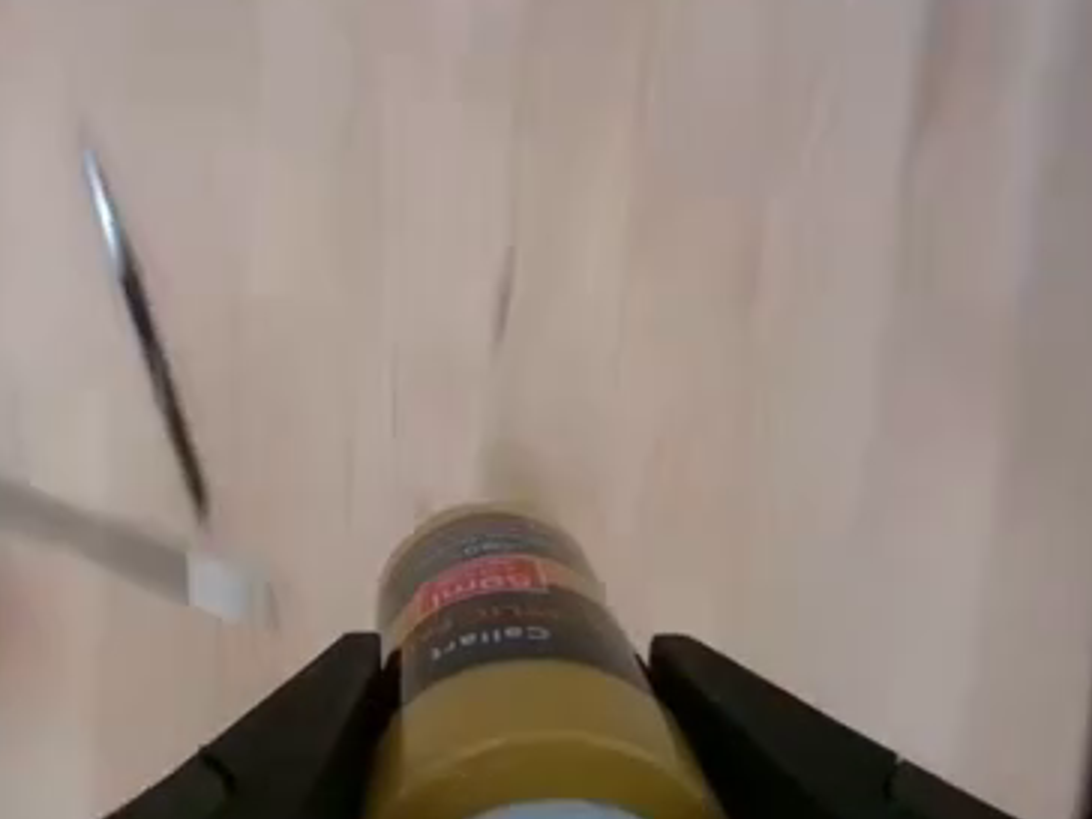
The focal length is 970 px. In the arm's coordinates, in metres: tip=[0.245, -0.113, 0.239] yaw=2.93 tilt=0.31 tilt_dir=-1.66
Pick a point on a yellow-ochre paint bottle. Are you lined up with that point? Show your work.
Yellow-ochre paint bottle: pixel (529, 721)
Spot straight below the gripper: (512, 677)
Offset right in the image ≈ -0.001 m
Offset up in the image ≈ 0.005 m (as if seen from straight overhead; perspective puts the point's pixel below the landing spot)
Image right, in the arm's axes = (cos(yaw), sin(yaw)) = (cos(2.93), sin(2.93)) = (-0.978, 0.210)
Image up, in the arm's axes = (-sin(yaw), cos(yaw)) = (-0.210, -0.978)
Move = offset right × image right + offset up × image up = -0.001 × (-0.978, 0.210) + 0.005 × (-0.210, -0.978) = (0.000, -0.005) m
New position = tip + move = (0.245, -0.113) + (0.000, -0.005) = (0.245, -0.118) m
Distance to move = √(0.000² + (-0.005)²) = 0.005 m
Lined up (within 0.02 m)? 0.005 < 0.02, so yes
